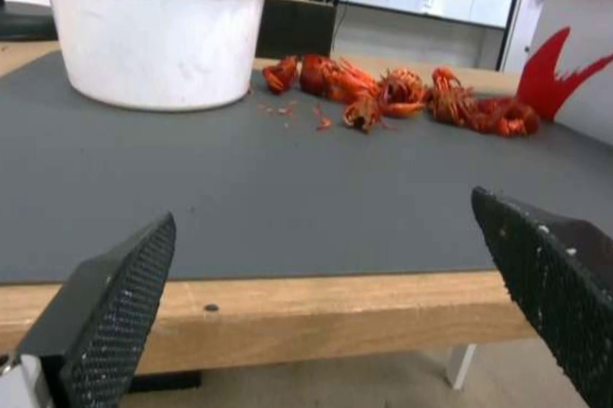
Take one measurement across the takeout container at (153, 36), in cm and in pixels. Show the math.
True size ≈ 18.3 cm
Edges: (56, 27), (255, 46)
Apparent size = √((255 − 56)² + (46 − 27)²) = 200 px
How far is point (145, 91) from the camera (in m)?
0.316
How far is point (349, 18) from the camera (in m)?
2.773
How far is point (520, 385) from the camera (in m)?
1.198
